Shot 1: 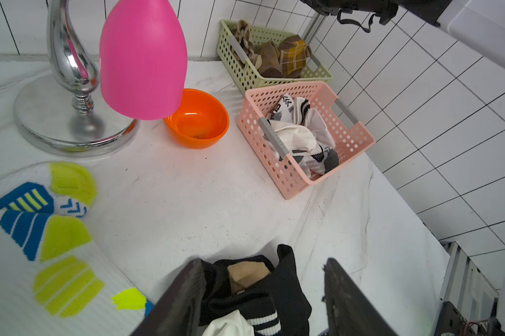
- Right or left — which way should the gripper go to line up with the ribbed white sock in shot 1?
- Left
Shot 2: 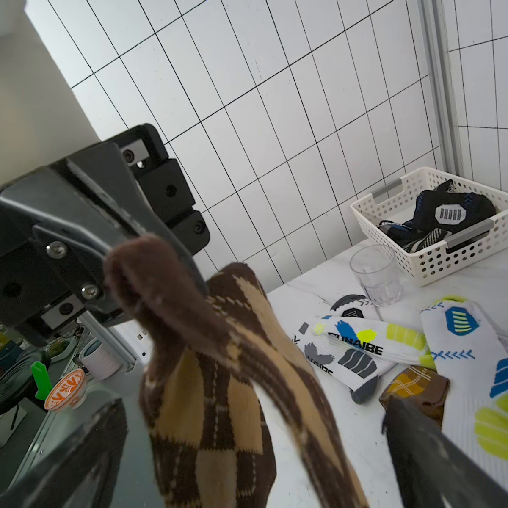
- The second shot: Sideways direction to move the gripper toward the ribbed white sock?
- Right
